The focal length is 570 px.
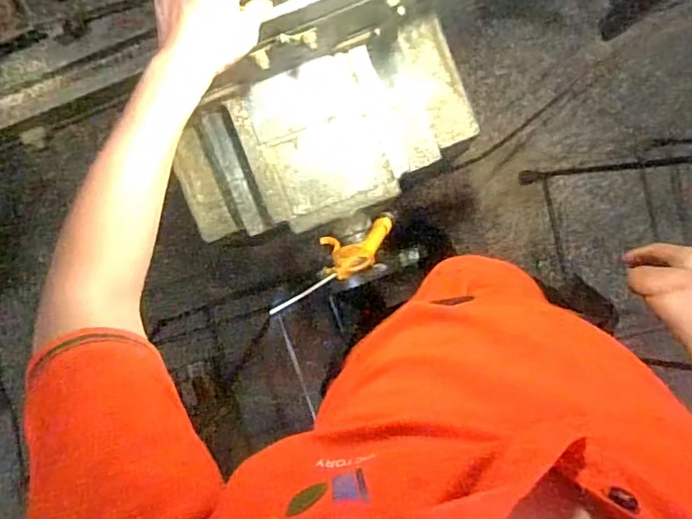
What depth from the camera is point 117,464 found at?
273 mm

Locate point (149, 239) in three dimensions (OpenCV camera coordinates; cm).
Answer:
(-14.7, -1.5, 42.3)

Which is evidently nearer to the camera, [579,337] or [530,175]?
[579,337]

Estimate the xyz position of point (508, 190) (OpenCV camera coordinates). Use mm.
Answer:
(403, -172, 1422)

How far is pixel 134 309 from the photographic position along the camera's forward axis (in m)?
0.405

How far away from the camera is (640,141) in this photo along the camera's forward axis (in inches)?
58.83

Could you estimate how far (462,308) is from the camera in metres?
0.448

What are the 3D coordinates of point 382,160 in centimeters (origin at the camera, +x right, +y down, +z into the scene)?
(4.7, -12.8, 73.9)

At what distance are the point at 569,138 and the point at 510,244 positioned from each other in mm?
350

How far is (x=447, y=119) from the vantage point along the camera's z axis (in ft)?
2.605

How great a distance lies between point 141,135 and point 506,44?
4.013 feet

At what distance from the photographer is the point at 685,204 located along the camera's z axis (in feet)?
4.824

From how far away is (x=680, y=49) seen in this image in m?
1.373

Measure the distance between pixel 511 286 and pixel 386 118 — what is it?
0.913 ft

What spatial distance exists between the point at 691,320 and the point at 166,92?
0.499 meters

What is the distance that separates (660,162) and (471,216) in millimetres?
520

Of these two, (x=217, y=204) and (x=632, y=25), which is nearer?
(x=217, y=204)

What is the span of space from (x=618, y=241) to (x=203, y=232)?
1138 mm

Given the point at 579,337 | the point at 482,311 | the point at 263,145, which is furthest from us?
the point at 263,145

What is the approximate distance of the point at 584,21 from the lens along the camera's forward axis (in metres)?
1.411

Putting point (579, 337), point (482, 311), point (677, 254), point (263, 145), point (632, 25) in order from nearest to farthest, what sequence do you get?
1. point (579, 337)
2. point (482, 311)
3. point (677, 254)
4. point (263, 145)
5. point (632, 25)

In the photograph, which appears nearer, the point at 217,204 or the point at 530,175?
the point at 217,204

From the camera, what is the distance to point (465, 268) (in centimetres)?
62.3
